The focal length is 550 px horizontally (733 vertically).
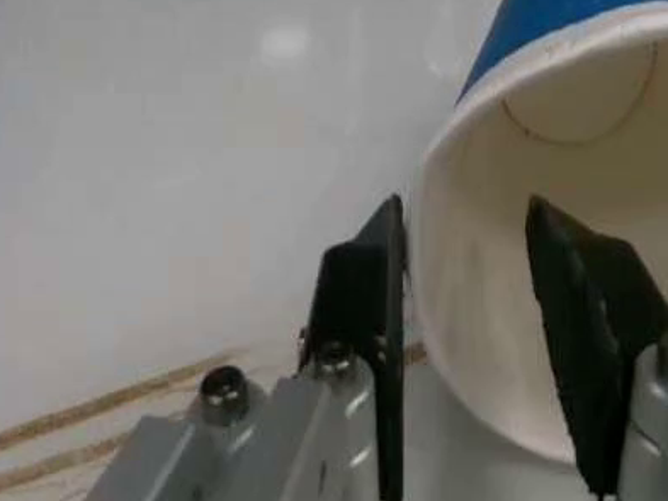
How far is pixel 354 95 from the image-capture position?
236 mm

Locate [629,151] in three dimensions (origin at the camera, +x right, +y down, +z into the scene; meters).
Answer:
(0.101, -0.025, 0.175)

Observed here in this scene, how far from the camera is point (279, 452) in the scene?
0.251ft

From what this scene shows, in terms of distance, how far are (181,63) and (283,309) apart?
136 millimetres

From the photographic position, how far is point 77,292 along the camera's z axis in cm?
18.2

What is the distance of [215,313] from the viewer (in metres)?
0.17

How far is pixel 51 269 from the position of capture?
0.620 ft

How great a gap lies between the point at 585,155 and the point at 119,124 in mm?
184

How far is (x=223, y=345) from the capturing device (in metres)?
0.16

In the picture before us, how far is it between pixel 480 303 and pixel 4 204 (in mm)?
171

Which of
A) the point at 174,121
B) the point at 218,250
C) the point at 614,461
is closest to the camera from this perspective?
the point at 614,461

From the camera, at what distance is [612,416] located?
9.2 cm

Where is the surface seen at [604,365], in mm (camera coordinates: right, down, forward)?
(48, 15, 92)

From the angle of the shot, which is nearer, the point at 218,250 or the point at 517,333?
the point at 517,333

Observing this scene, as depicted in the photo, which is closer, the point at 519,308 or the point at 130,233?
the point at 519,308

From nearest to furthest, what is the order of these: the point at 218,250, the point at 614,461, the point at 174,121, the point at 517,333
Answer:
1. the point at 614,461
2. the point at 517,333
3. the point at 218,250
4. the point at 174,121

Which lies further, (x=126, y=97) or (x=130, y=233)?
(x=126, y=97)

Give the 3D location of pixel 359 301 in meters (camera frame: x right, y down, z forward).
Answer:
(0.005, 0.007, 0.106)

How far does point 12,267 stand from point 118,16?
145 mm

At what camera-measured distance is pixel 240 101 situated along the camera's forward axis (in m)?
0.24

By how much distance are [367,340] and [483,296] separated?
2.85 inches

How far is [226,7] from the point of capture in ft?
0.97
